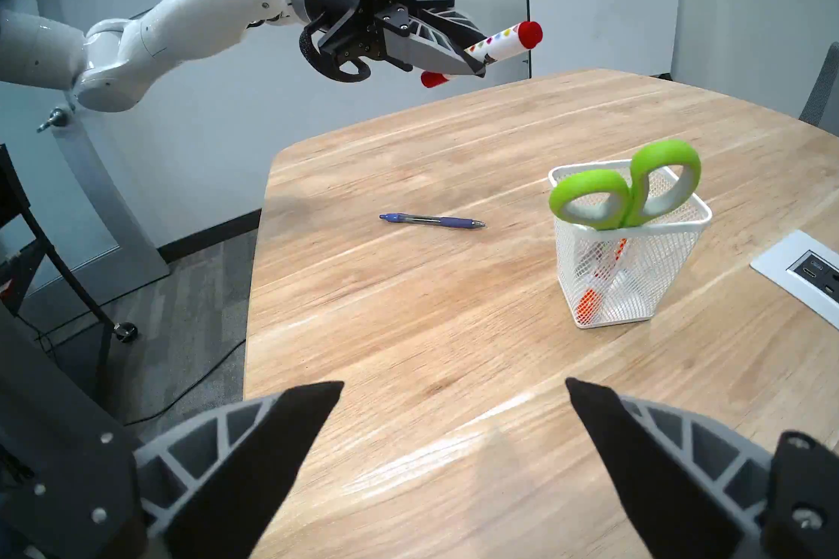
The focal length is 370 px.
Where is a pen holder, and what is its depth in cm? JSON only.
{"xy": [616, 274], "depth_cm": 25.6}
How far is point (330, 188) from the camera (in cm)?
57.6
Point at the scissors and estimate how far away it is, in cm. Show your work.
Pixel: (626, 206)
Edge pixels: (560, 218), (700, 163)
Apparent size = √((700 − 560)² + (218 − 163)²) = 150 px
Actual size ≈ 7.3 cm
Distance from the camera = focal length × actual size / apparent size = 370 × 7.3 / 150 = 18.0 cm
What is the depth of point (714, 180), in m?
0.461
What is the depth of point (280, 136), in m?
1.828
